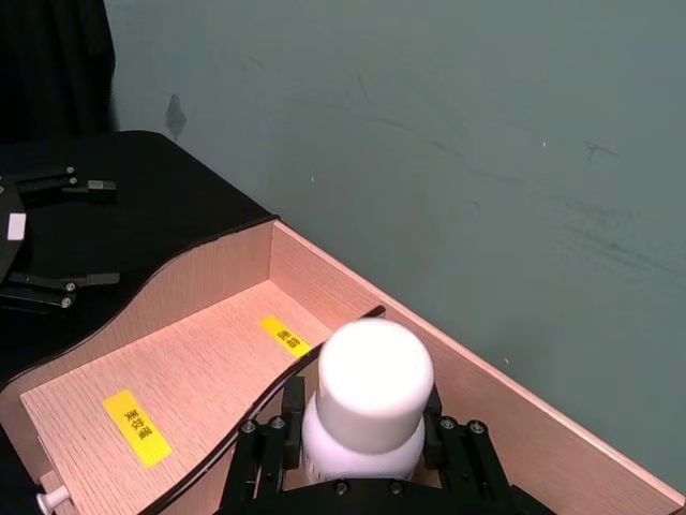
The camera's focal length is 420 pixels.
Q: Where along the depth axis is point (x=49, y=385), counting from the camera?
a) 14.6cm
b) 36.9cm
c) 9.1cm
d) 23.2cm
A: d
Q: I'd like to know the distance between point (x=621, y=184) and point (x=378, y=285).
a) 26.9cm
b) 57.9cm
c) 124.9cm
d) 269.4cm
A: a
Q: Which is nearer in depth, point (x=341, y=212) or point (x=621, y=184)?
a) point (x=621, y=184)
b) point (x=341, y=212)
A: a
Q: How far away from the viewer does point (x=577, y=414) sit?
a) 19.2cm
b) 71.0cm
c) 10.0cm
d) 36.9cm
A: d
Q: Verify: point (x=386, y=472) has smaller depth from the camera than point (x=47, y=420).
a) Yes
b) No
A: a
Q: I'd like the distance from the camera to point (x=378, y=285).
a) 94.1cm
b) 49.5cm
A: b
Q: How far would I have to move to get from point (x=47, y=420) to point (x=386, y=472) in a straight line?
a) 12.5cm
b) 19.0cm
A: b
